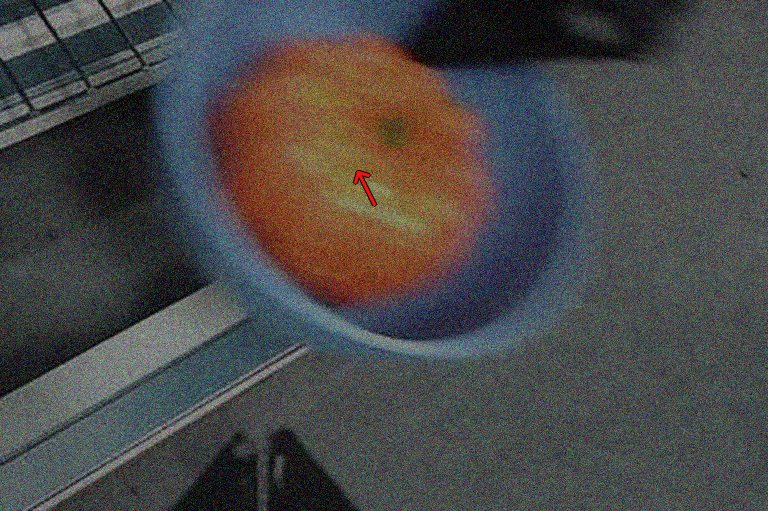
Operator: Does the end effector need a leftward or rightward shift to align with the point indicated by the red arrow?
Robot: Right
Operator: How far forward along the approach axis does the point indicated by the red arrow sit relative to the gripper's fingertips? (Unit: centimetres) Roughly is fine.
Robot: 17 cm
